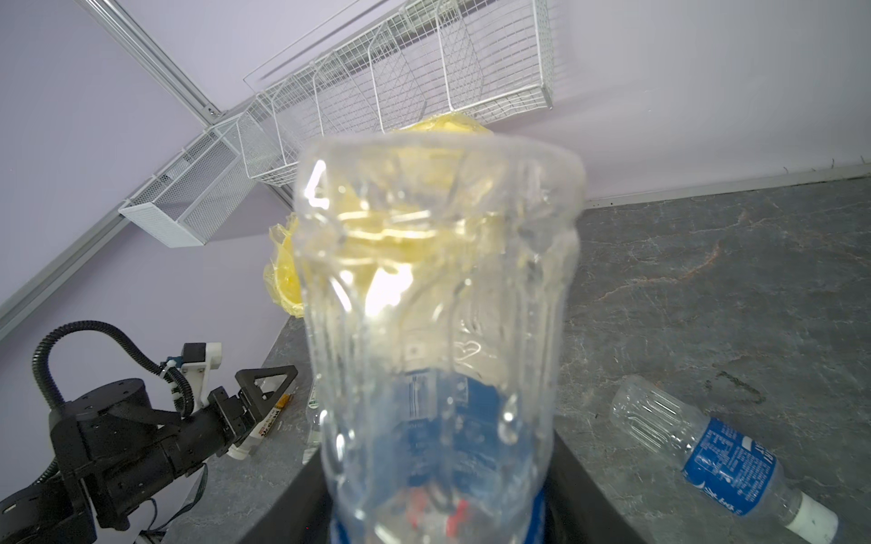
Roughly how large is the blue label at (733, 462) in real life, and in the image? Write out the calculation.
Actual size ~ 6.1 cm
Endpoints: (713, 498), (748, 437)
Size in the image = sqrt((748 - 713)**2 + (498 - 437)**2) = 70 px
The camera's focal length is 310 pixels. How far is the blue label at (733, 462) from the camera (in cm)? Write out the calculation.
Distance = focal length * actual size / size in the image = 310 * 6.1 / 70 = 27.0 cm
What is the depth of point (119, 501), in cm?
31.3
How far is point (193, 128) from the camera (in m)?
0.701
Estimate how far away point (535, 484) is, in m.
0.066
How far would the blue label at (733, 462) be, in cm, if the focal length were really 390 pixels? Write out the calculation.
Distance = focal length * actual size / size in the image = 390 * 6.1 / 70 = 34.0 cm
